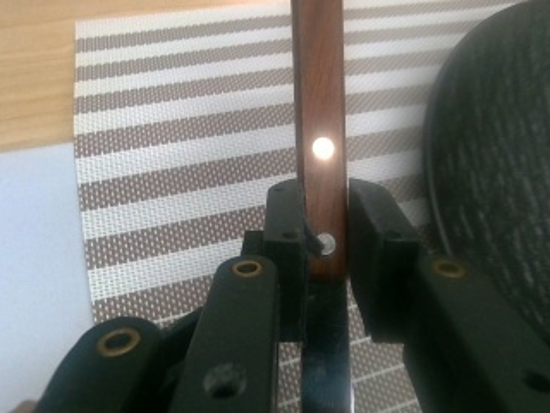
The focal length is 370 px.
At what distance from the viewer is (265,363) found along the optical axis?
2.05 inches

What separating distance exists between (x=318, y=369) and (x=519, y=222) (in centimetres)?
11.3

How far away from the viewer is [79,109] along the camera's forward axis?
0.16 m

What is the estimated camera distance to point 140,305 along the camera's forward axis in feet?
0.44

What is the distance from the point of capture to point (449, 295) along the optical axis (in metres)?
0.07

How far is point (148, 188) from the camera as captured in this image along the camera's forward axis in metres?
0.15

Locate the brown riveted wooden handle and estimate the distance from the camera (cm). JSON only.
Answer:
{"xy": [318, 129], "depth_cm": 10.1}

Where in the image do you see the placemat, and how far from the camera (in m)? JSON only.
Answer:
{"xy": [181, 155], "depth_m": 0.154}

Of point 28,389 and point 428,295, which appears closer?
point 428,295

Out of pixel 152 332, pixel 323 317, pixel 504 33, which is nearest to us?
pixel 152 332

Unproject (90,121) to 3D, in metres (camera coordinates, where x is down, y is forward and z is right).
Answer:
(-0.035, 0.156, -0.077)

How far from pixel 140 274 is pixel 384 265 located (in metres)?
0.10

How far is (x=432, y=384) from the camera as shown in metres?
0.07

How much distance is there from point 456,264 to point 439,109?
0.316 feet

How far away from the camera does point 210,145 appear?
0.16 meters

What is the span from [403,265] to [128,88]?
0.14 m

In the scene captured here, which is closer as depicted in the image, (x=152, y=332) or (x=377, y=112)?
(x=152, y=332)

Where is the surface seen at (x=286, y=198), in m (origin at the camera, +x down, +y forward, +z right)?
(-0.002, 0.097, 0.003)

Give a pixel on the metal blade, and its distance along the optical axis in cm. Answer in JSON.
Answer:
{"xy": [327, 362], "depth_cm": 9.2}

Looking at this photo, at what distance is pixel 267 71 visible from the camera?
174 millimetres
